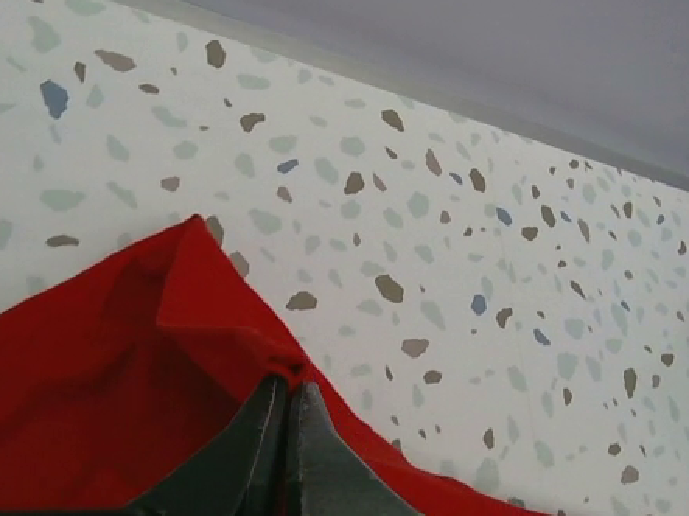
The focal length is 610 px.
- Check whether the distance from the camera to the spot at (386, 288) exceeds 80 cm.
- no
- Report the point-to-point distance between the spot at (383, 344) and the spot at (568, 431). Answer in centimetres.
- 15.1 cm
- Give an estimate of the distance between the spot at (451, 406) and the spot at (386, 288). Answer in centimetres.
- 8.0 cm
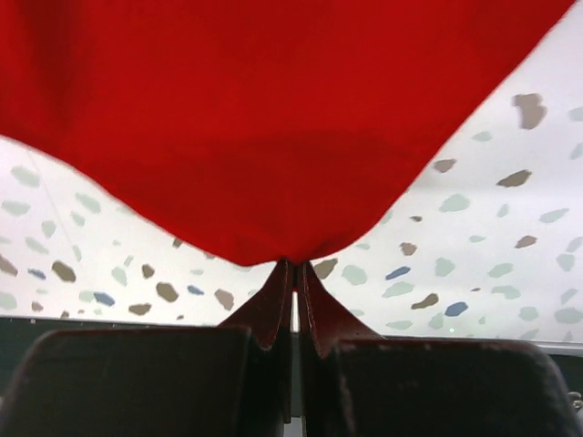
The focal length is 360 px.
- Check whether the distance from the camera to the spot at (526, 243) exceeds 50 cm.
- no
- Report the point-to-point distance between the spot at (526, 243) and the spot at (100, 39). Answer in centimetres.
- 23.9 cm
- Give an estimate of the distance between the spot at (328, 190) and the spot at (552, 119). Answer in centimetres.
- 10.9 cm
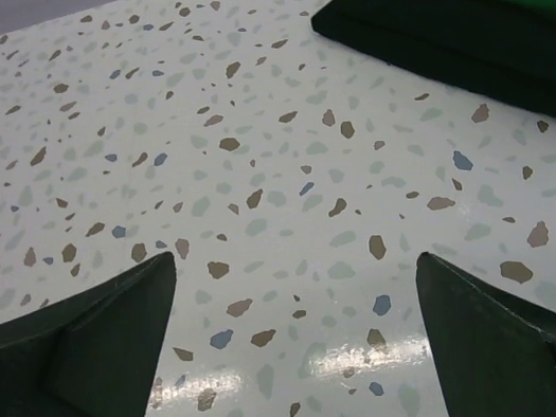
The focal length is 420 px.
- Check whether the distance from the camera to the spot at (119, 112) exceeds 20 cm.
- yes
- Report the point-to-point distance between the spot at (263, 111) and the spot at (85, 196). Answer in centimetres.
- 19.2 cm
- Give an estimate of the distance between the spot at (119, 112) and the spot at (139, 166). Answer in centimetres.
- 8.6 cm
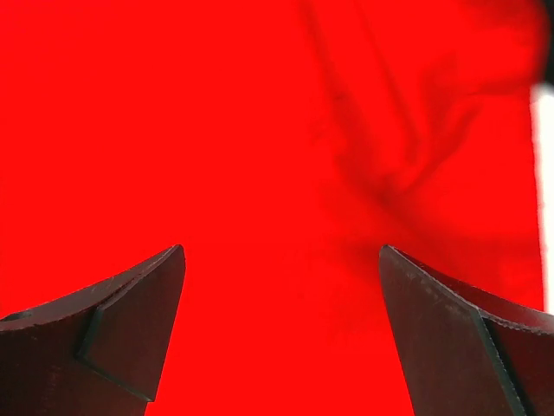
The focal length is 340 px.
- Check whether the distance from the camera to the spot at (278, 164) exceeds 40 cm.
- no
- Report the point-to-point distance between the spot at (434, 42) and the spot at (109, 178). Answer in centimetres.
- 24.9 cm
- Give an estimate of the distance between the spot at (133, 157) and the spot at (145, 241). Answer in centimetres.
- 6.5 cm
